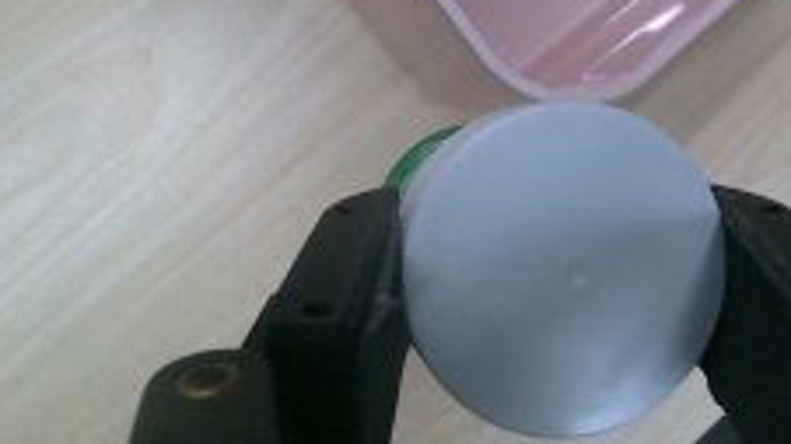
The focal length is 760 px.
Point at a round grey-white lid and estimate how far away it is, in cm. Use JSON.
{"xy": [561, 267], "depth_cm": 8.5}
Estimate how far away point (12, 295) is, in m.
0.257
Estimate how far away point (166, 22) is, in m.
0.261
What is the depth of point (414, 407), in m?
0.291
